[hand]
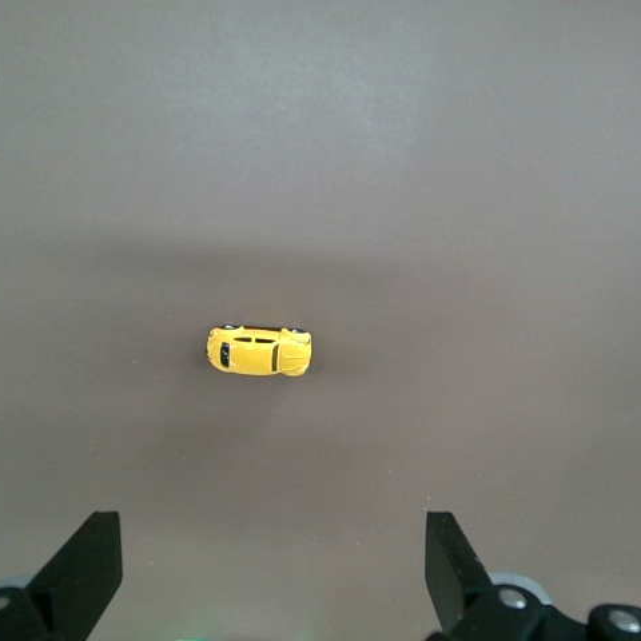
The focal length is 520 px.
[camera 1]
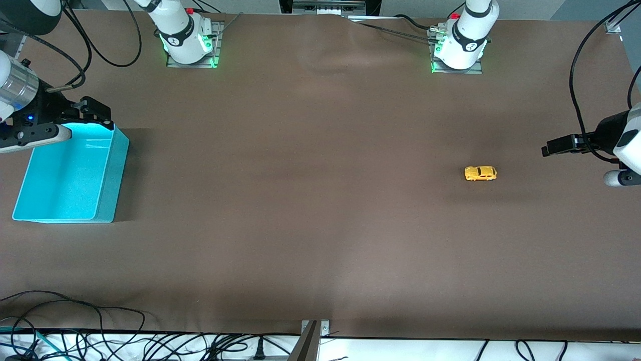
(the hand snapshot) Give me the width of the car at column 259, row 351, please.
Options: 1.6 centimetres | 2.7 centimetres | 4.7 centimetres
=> 4.7 centimetres
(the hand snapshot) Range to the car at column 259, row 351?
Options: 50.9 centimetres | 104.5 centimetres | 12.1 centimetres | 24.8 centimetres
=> 50.9 centimetres
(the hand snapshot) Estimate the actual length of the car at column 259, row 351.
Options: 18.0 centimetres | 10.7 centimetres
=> 10.7 centimetres
